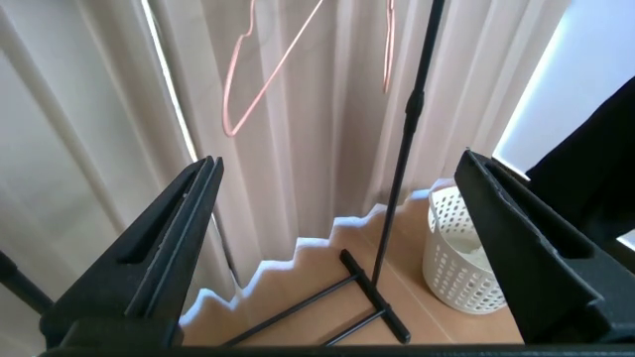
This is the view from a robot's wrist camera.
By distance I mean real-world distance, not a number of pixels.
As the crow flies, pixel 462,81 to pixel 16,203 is 131.8 cm.
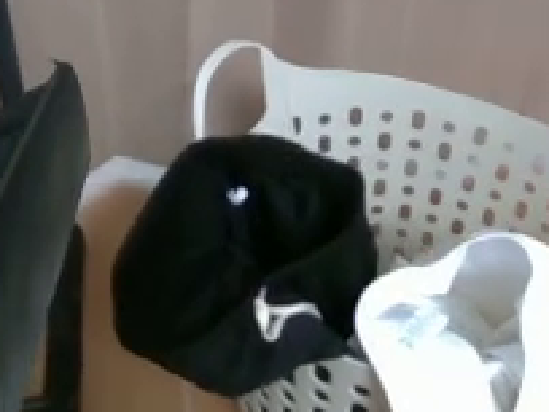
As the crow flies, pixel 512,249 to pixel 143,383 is 53.4 cm.
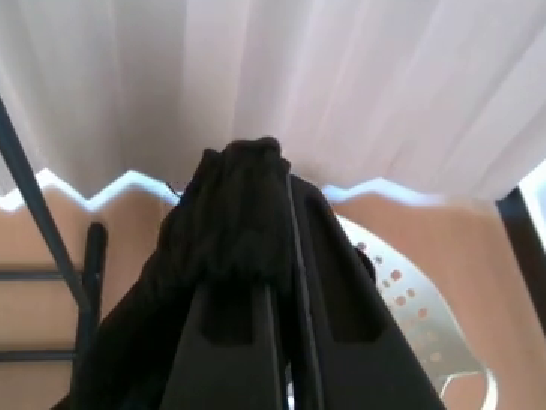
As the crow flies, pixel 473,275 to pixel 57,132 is 95.6 cm.
